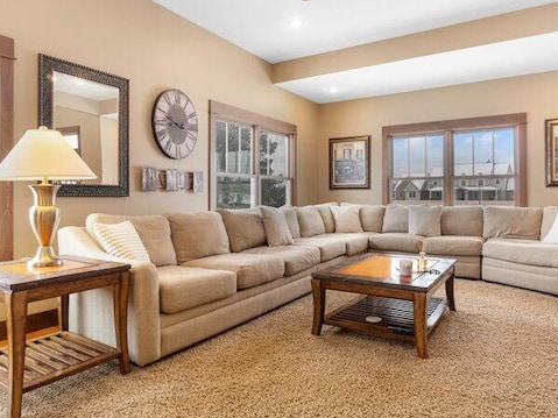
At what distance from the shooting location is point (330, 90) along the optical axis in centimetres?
611

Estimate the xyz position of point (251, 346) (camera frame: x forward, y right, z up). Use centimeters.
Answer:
(269, -19, -93)

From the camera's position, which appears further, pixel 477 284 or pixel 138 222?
pixel 477 284

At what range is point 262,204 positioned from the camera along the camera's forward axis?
5.74 m

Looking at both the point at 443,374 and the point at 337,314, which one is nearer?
the point at 443,374

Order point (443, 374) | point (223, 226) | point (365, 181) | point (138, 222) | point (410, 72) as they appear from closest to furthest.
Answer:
1. point (443, 374)
2. point (138, 222)
3. point (223, 226)
4. point (410, 72)
5. point (365, 181)

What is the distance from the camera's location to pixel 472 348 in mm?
2605

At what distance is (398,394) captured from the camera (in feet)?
6.67

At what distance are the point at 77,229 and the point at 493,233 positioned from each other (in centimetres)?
468

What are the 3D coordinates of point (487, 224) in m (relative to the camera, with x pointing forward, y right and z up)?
(5.04, 2.69, -0.19)

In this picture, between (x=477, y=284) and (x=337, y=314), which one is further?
(x=477, y=284)

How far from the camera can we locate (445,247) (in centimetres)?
482

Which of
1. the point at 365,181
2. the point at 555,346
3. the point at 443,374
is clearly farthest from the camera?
the point at 365,181

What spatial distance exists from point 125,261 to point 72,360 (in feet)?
1.94

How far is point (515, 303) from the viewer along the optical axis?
3672 mm

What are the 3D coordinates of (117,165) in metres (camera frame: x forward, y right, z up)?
(3.61, -1.49, 0.40)

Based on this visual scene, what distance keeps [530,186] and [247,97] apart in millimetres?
4090

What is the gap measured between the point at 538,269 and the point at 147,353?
3.87m

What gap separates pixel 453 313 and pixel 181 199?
9.55ft

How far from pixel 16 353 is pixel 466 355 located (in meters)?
2.49

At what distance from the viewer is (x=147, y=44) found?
152 inches

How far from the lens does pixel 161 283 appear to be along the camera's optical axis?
2.49 meters

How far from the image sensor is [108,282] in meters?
2.22
